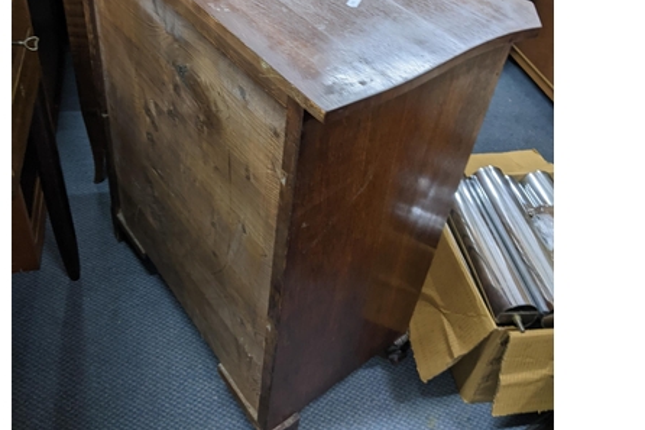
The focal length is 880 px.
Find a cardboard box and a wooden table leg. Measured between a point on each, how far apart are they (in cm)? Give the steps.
Cardboard box: pixel (476, 330), depth ≈ 148.3 cm
Wooden table leg: pixel (54, 184), depth ≈ 162.3 cm
Gap across the image ≈ 78.9 cm
Depth gap = 162.3 - 148.3 = 14.0 cm
Total distance = √(gap across the image² + depth gap²) = √(78.9² + 14.0²) = 80.1 cm
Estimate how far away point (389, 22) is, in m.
1.134
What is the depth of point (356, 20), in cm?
112.9
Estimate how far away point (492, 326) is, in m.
1.458
